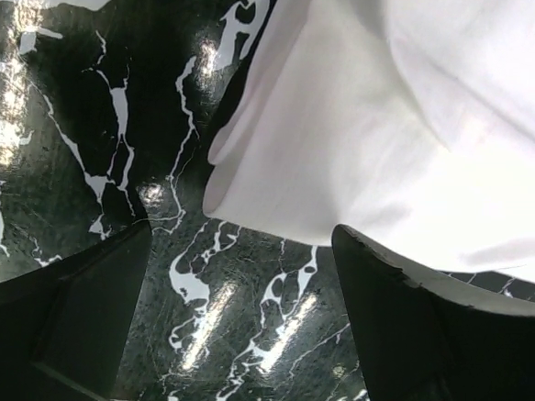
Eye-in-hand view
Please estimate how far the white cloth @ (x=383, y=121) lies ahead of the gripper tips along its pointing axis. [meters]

Approx. 0.041 m.

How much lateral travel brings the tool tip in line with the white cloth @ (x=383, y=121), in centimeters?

6.2 cm to the right.

